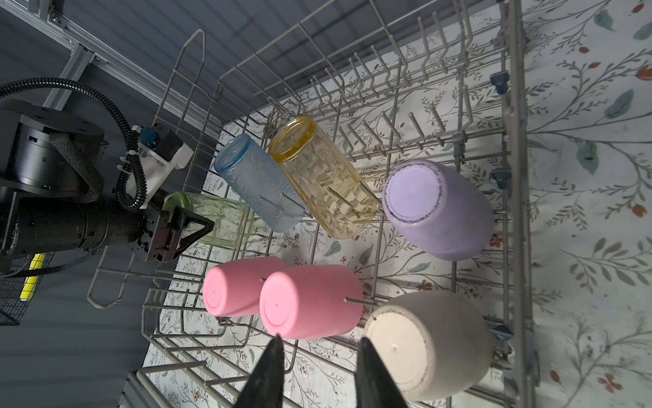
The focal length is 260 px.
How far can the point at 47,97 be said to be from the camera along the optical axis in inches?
23.77

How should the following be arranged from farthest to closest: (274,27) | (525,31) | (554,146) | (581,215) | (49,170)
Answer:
(274,27) > (525,31) > (554,146) > (581,215) > (49,170)

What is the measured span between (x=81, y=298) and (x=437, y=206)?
854mm

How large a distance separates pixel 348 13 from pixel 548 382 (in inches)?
21.84

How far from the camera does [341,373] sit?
34.5 cm

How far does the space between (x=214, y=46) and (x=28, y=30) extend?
1.394 feet

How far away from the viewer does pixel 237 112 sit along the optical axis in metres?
0.830

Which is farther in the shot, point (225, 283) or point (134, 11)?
point (134, 11)

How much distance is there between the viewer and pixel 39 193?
0.221 meters

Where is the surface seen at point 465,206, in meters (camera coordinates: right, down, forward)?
(0.107, 0.001, 0.203)

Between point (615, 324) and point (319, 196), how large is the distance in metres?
0.278

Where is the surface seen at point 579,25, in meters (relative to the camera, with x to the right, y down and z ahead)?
(0.293, -0.192, 0.306)

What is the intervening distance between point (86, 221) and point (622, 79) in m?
0.557

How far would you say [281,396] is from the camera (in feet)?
0.221

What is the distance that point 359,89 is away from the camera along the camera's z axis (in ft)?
1.582

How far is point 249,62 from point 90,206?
49.4 centimetres

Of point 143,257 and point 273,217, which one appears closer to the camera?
point 143,257

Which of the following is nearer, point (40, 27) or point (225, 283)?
point (225, 283)

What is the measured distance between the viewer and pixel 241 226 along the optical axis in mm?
487

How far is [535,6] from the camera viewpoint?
0.345 metres

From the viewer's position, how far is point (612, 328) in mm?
217

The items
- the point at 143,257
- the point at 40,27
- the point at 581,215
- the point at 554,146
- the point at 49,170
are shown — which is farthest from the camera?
the point at 40,27

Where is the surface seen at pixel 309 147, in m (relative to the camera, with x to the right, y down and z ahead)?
(-0.018, -0.055, 0.273)
